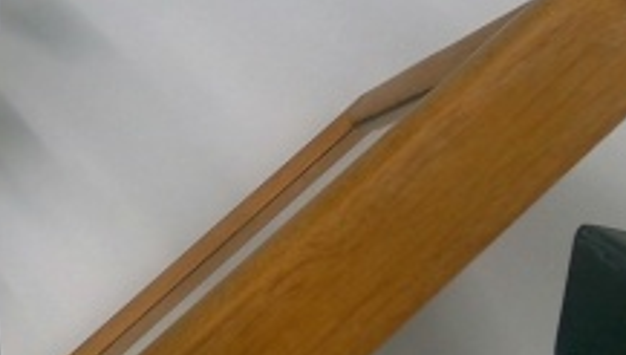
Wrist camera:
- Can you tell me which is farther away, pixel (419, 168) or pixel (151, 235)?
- Pixel (151, 235).
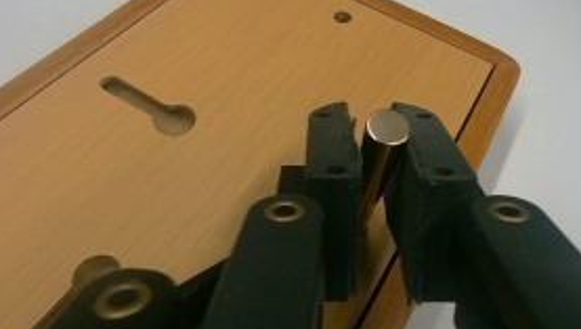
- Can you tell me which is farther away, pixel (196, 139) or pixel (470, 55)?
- Pixel (470, 55).
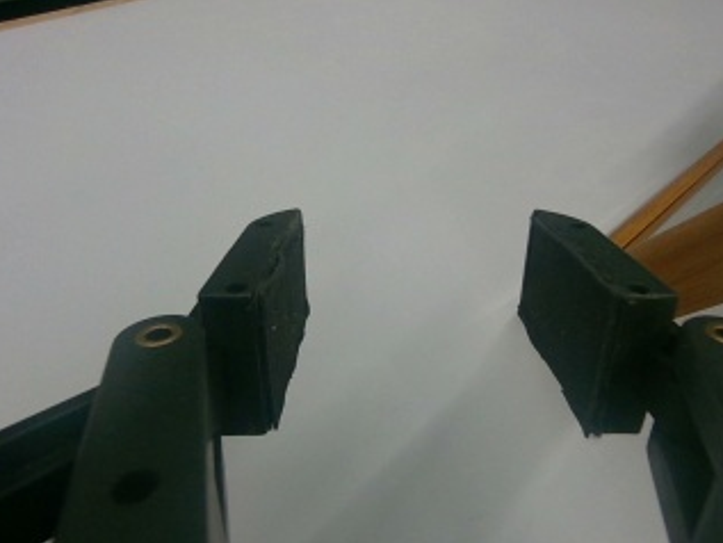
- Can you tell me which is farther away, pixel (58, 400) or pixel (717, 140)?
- Pixel (717, 140).
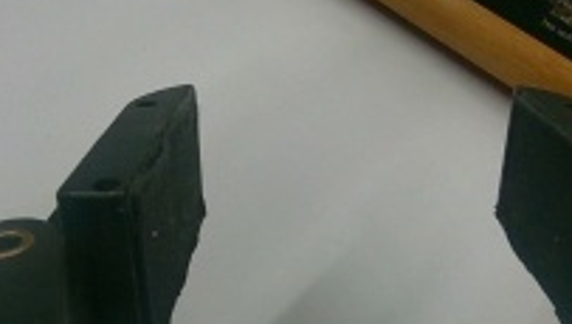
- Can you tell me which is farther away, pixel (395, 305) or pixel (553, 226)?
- Pixel (395, 305).
